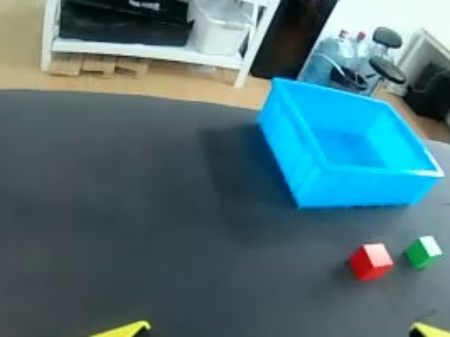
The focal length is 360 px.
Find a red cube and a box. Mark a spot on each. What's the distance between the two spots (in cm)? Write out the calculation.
Red cube: pixel (369, 262), depth ≈ 36.0 cm
Box: pixel (351, 186), depth ≈ 40.6 cm
Difference across the image ≈ 8.2 cm
Depth difference = 40.6 - 36.0 = 4.6 cm
Distance = sqrt(difference across the image^2 + depth difference^2) = sqrt(8.2^2 + 4.6^2) = 9.4 cm
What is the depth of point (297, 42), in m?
2.063
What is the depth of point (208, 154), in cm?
40.6
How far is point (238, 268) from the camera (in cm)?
31.7
